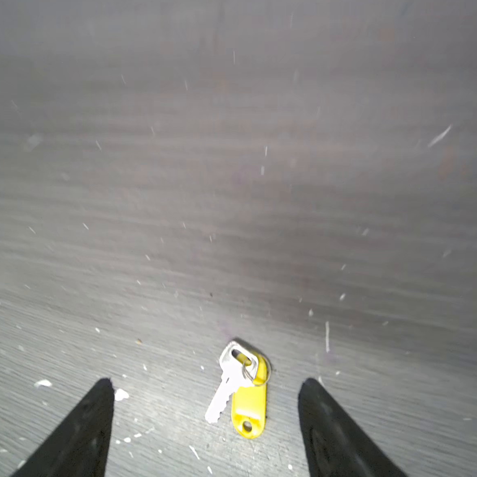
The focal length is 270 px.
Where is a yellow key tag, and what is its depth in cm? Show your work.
Location: (248, 400)
Endpoints: (233, 394), (266, 397)
Size in the image = sqrt((266 - 233)^2 + (397 - 394)^2) = 33 px
True size: about 2.1 cm
Depth = focal length * true size / size in the image = 270 * 2.1 / 33 = 17.2 cm
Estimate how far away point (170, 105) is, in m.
0.23
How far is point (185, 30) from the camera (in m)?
0.24
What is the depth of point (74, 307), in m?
0.23
